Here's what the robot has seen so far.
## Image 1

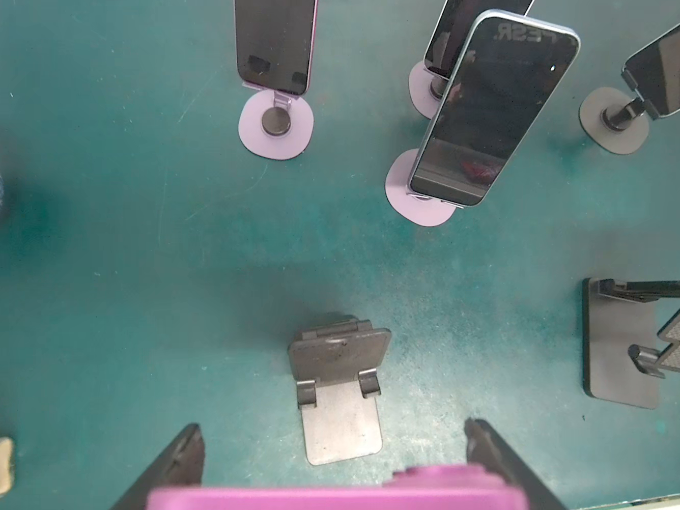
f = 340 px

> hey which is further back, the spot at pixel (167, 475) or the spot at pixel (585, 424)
The spot at pixel (585, 424)
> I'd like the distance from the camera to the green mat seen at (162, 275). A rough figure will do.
Roughly 33 centimeters
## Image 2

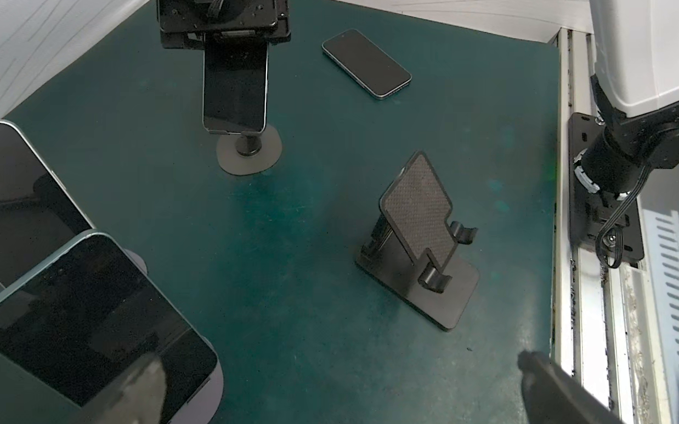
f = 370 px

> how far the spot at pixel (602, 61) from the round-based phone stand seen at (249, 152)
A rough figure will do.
Roughly 38 centimeters
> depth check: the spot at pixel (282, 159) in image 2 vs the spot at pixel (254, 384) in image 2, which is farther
The spot at pixel (282, 159) in image 2
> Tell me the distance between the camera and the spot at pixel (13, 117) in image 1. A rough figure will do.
Roughly 36 centimeters
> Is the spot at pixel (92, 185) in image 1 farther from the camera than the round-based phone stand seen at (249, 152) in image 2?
No
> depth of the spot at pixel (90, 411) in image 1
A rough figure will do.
Roughly 30 centimeters
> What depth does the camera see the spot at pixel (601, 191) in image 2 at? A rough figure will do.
Roughly 42 centimeters
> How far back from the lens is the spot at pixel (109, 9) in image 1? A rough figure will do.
Roughly 40 centimeters
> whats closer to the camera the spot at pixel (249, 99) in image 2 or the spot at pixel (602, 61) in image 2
The spot at pixel (602, 61) in image 2
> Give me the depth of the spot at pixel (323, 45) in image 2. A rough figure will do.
Roughly 57 centimeters
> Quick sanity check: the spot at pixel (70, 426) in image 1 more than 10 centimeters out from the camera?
Yes
